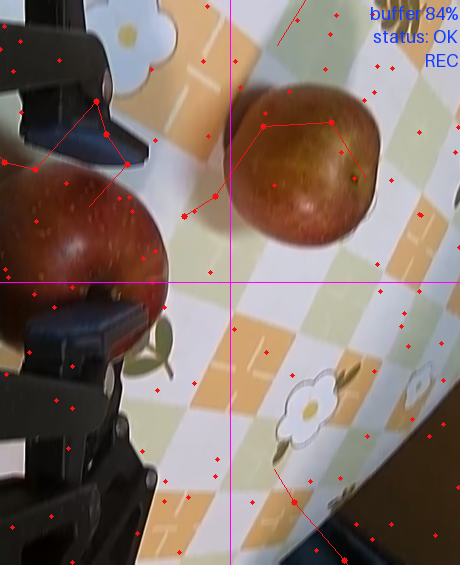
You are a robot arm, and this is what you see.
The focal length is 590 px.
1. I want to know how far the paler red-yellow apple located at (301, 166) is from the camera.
21 centimeters
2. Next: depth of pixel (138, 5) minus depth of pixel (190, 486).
-13 centimeters
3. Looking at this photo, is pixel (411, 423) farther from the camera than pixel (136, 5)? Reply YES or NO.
YES
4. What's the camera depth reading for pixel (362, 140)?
21 centimeters
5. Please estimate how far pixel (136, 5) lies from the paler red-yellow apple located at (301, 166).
8 centimeters
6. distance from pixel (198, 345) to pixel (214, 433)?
6 centimeters
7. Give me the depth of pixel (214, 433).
32 centimeters
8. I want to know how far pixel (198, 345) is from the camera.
29 centimeters
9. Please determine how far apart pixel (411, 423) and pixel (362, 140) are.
35 centimeters
